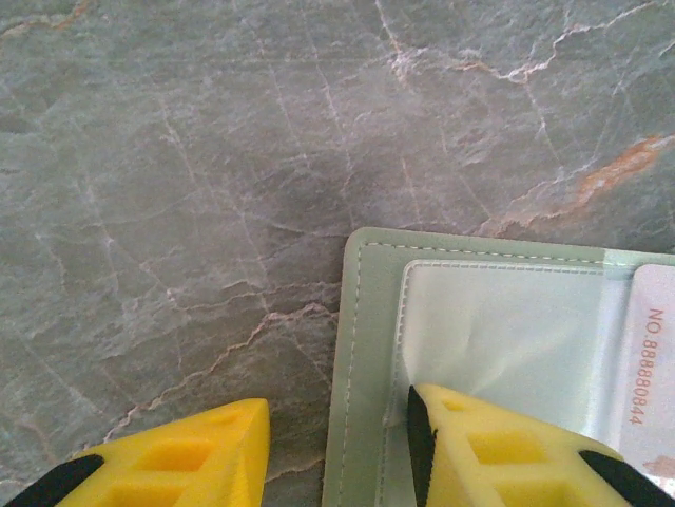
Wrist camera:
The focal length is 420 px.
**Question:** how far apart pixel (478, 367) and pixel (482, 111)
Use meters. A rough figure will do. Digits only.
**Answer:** 0.06

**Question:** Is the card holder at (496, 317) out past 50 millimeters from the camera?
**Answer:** Yes.

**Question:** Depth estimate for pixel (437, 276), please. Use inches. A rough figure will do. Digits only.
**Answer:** 4

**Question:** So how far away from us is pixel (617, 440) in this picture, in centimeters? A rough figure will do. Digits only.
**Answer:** 10

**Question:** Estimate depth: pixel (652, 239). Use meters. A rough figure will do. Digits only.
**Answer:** 0.10

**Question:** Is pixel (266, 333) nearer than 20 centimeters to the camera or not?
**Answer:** Yes.

